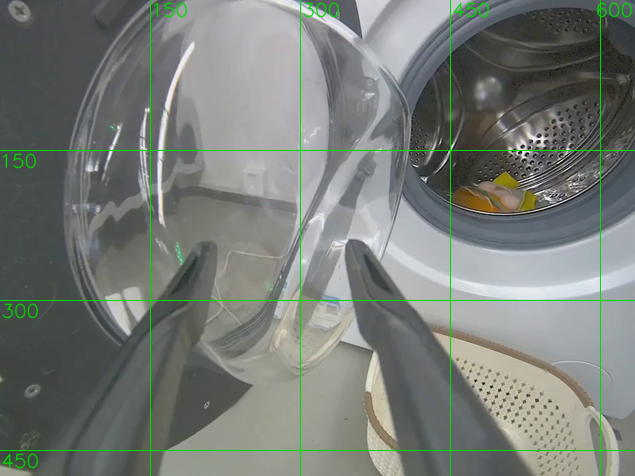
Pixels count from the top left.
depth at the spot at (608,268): 47.4 centimetres
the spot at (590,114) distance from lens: 67.0 centimetres
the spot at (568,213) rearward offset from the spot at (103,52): 34.2 centimetres
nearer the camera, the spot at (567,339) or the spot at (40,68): the spot at (40,68)
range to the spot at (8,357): 13.7 centimetres
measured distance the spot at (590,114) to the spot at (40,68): 87.8 centimetres
